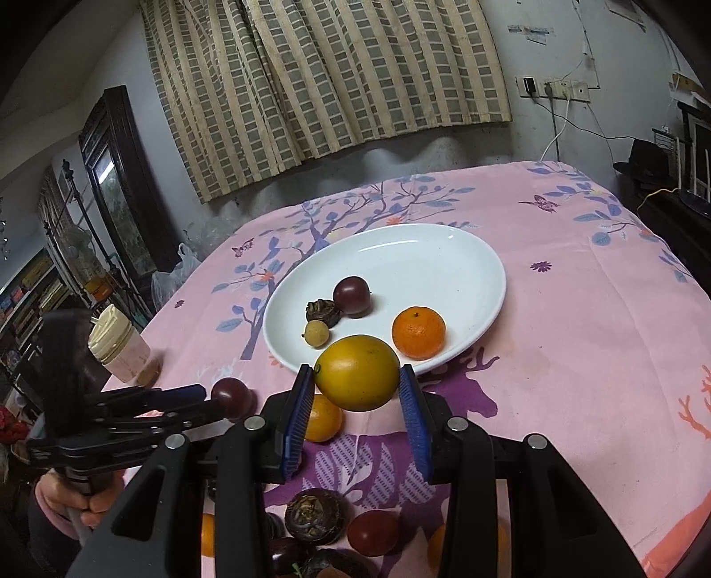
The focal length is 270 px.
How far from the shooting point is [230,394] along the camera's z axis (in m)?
0.212

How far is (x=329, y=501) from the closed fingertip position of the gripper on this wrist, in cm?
8.9

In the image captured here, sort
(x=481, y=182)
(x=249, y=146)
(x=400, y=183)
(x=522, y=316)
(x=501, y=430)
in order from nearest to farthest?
(x=501, y=430) < (x=522, y=316) < (x=481, y=182) < (x=400, y=183) < (x=249, y=146)

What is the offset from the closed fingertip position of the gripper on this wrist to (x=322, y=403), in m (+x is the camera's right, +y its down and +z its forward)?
(-0.026, 0.035, 0.056)

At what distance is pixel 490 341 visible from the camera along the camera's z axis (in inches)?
8.38

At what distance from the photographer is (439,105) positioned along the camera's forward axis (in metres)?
0.684

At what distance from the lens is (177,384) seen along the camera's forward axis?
0.294m

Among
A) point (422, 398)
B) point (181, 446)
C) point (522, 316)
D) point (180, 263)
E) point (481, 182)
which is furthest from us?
point (180, 263)

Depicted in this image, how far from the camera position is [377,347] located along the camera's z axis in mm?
119

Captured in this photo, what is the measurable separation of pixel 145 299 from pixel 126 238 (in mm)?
500

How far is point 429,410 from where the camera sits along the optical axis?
88 mm

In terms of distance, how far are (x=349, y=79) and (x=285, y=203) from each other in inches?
25.06

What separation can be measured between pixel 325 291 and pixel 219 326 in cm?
17.5

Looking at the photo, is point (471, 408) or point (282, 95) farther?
point (282, 95)

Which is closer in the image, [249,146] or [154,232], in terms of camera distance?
[249,146]

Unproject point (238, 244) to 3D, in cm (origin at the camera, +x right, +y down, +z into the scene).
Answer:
(-28.9, -14.3, 61.5)

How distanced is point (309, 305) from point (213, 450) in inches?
8.90

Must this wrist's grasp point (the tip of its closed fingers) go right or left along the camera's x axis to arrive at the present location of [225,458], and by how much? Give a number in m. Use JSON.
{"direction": "left", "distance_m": 0.037}

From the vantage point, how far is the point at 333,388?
0.372 ft

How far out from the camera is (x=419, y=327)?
0.204 metres

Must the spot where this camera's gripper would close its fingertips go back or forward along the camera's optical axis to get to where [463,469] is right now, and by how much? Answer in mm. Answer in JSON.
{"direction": "back", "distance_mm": 71}

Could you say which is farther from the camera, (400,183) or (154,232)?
(154,232)

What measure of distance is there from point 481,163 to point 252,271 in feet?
3.056

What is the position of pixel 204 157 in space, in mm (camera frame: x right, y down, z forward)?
(-745, -710, 1042)

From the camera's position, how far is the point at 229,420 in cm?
22.1

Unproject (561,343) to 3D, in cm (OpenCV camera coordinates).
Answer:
(16.9, 3.4, 17.9)

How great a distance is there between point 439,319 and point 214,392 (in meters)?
0.204
